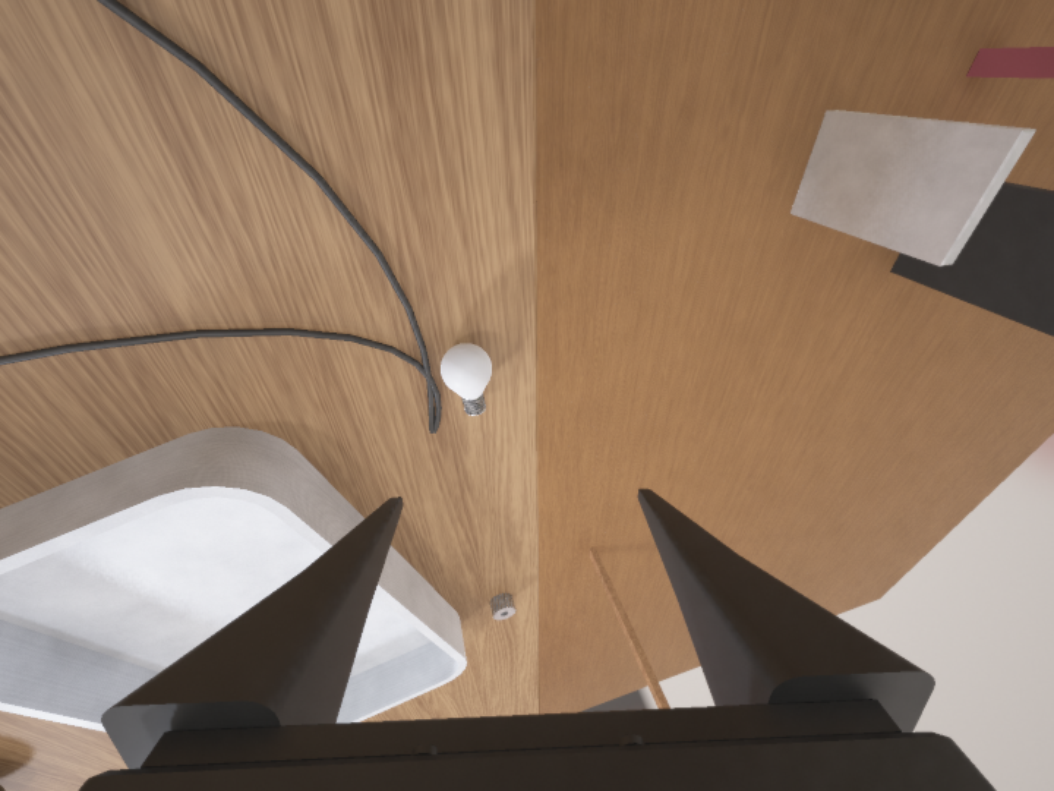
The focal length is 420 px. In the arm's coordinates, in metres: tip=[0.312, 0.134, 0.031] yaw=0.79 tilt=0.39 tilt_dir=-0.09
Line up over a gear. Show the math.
Gear: pixel (502, 605)
Going straight down, the gripper lands at: (481, 386)
Offset right in the picture ≈ 0.002 m
Offset up in the picture ≈ -0.254 m
Picture right, in the arm's axes = (cos(yaw), sin(yaw)) = (cos(0.79), sin(0.79)) = (0.704, 0.710)
Picture up, in the arm's axes = (-sin(yaw), cos(yaw)) = (-0.710, 0.704)
Move = offset right × picture right + offset up × picture up = 0.002 × (0.704, 0.710) + (-0.254) × (-0.710, 0.704) = (0.182, -0.177) m
Target = tip + move = (0.312, 0.134) + (0.182, -0.177) = (0.494, -0.043) m
Length of the move = √(0.182² + (-0.177)²) = 0.254 m
Lined up before moving (within 0.02 m)? 0.254 ≥ 0.02, so no
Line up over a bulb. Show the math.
Bulb: pixel (467, 375)
Going straight down, the gripper lands at: (481, 386)
Offset right in the picture ≈ -0.007 m
Offset up in the picture ≈ 0.009 m
Picture right, in the arm's axes = (cos(yaw), sin(yaw)) = (cos(0.79), sin(0.79)) = (0.704, 0.710)
Picture up, in the arm's axes = (-sin(yaw), cos(yaw)) = (-0.710, 0.704)
Move = offset right × picture right + offset up × picture up = -0.007 × (0.704, 0.710) + 0.009 × (-0.710, 0.704) = (-0.011, 0.001) m
Target = tip + move = (0.312, 0.134) + (-0.011, 0.001) = (0.301, 0.135) m
Length of the move = √((-0.011)² + 0.001²) = 0.011 m
Lined up before moving (within 0.02 m)? 0.011 < 0.02, so yes
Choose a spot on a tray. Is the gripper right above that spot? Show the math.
Tray: pixel (191, 576)
Going straight down, the gripper lands at: (481, 386)
Offset right in the picture ≈ -0.184 m
Offset up in the picture ≈ -0.119 m
Picture right, in the arm's axes = (cos(yaw), sin(yaw)) = (cos(0.79), sin(0.79)) = (0.704, 0.710)
Picture up, in the arm's axes = (-sin(yaw), cos(yaw)) = (-0.710, 0.704)
Move = offset right × picture right + offset up × picture up = -0.184 × (0.704, 0.710) + (-0.119) × (-0.710, 0.704) = (-0.045, -0.214) m
Target = tip + move = (0.312, 0.134) + (-0.045, -0.214) = (0.267, -0.080) m
Length of the move = √((-0.045)² + (-0.214)²) = 0.219 m
Lined up (within 0.02 m)? 0.219 ≥ 0.02, so no
